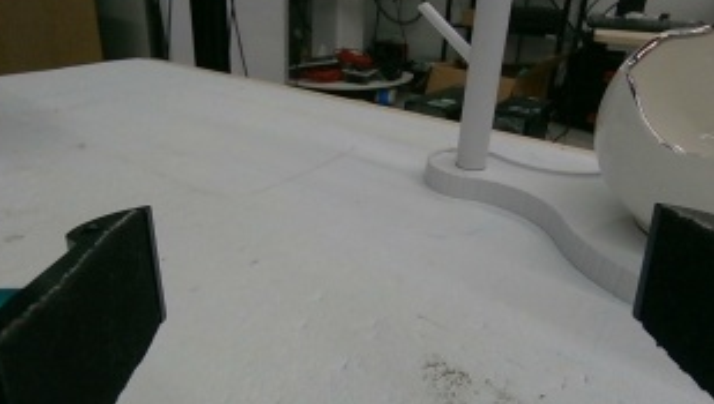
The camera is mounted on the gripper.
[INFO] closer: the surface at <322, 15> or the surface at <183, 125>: The surface at <183, 125>
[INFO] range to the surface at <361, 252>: 25.4 centimeters
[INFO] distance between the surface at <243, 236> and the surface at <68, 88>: 40.8 centimeters
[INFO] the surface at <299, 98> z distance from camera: 53.9 centimeters
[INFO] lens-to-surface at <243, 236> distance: 26.4 centimeters
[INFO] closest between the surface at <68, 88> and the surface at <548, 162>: The surface at <548, 162>
